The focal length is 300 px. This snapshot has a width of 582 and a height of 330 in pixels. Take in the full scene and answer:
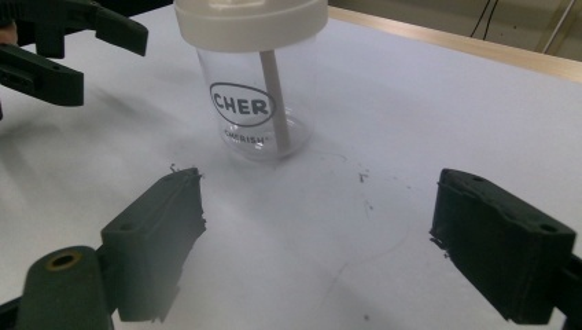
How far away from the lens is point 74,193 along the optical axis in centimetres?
19.9

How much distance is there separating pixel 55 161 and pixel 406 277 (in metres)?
0.253

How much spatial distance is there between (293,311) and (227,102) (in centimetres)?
11.8

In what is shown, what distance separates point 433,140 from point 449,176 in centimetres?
14.3

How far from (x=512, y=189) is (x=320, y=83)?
6.92 inches

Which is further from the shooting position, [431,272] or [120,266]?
[431,272]

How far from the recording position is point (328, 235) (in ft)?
0.546

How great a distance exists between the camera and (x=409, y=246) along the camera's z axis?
159 millimetres

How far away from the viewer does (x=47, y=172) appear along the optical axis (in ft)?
0.705

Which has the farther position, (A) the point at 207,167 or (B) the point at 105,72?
(B) the point at 105,72

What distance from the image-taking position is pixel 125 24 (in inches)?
9.09

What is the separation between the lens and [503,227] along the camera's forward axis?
7.0 cm

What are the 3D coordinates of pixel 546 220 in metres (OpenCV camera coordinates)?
(0.058, 0.012, 0.067)

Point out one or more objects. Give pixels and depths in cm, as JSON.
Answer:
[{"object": "pale straw", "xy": [275, 103], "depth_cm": 17.4}, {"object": "cream lid", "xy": [250, 21], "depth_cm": 13.6}]

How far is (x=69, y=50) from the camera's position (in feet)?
1.235

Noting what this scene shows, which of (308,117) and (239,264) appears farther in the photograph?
(308,117)

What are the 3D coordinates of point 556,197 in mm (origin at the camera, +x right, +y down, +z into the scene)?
(160, 19, 177)

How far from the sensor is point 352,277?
14.9 cm
